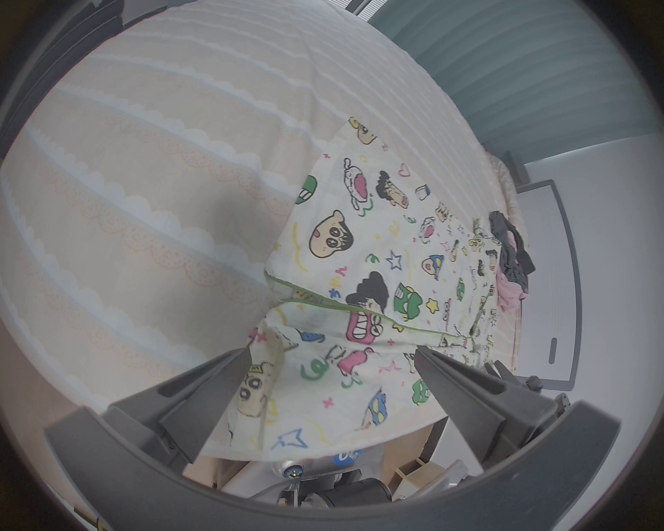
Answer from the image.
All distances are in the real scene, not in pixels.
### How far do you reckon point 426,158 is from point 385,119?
4.6 inches

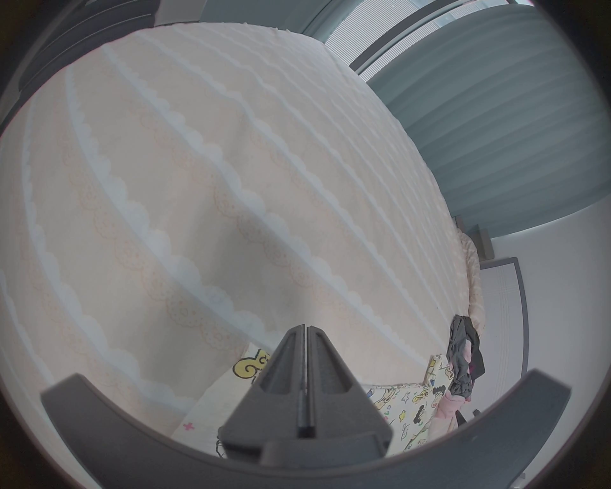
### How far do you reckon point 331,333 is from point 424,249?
13.6 inches

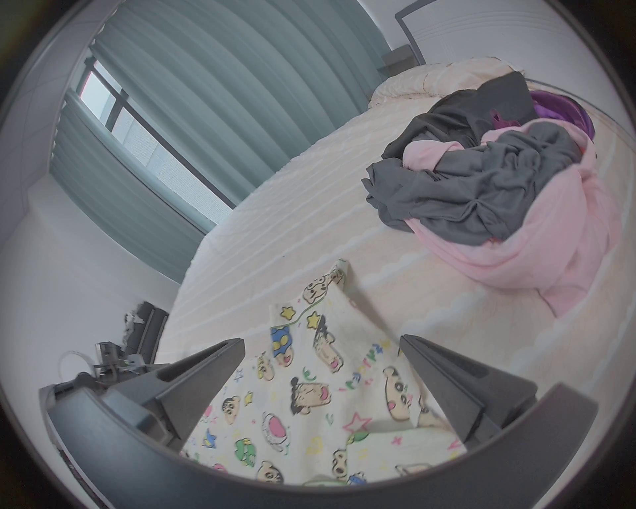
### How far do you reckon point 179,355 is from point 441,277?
28.4 inches

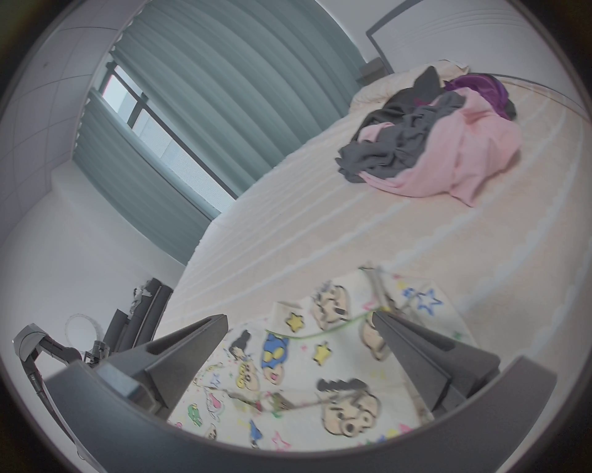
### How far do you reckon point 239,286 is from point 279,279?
5.2 inches

